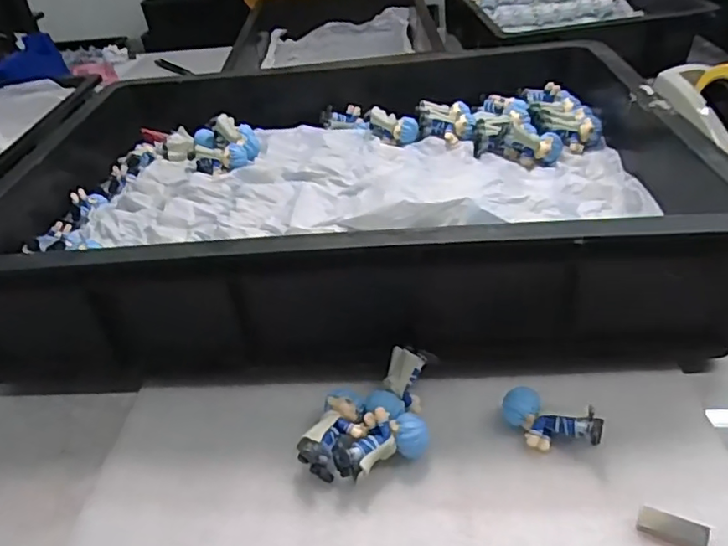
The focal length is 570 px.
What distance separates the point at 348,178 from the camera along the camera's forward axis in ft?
1.83

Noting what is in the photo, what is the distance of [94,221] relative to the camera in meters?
0.55

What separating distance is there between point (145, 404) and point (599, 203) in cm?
40.1

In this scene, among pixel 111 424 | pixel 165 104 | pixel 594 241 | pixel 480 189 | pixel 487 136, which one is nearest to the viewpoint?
pixel 594 241

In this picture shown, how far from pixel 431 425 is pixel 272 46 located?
0.89 m

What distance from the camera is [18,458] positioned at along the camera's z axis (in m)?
0.40

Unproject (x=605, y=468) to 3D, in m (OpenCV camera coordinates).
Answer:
(0.150, 0.121, 0.361)

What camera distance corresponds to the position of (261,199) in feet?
1.81

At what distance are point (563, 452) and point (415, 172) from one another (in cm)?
26.8

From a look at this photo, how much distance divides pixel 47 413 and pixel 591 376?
407mm

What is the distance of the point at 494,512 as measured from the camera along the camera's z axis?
1.148 feet

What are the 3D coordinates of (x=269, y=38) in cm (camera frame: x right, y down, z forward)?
(-18.4, -45.5, 110.3)

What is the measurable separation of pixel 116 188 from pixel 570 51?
537 mm

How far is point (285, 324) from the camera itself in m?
0.43

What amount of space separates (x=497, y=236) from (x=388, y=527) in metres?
0.19

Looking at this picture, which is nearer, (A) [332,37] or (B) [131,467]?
(B) [131,467]

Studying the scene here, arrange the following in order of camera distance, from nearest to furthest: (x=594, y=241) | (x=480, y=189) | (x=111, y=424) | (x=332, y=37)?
(x=594, y=241), (x=111, y=424), (x=480, y=189), (x=332, y=37)

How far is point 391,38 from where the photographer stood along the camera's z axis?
3.632 ft

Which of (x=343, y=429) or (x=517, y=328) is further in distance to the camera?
(x=517, y=328)

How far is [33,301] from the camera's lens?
0.40 m

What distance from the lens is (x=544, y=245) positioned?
36.5cm

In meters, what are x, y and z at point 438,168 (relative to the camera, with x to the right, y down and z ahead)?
(0.068, -0.096, 0.530)

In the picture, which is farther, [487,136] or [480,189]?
[487,136]
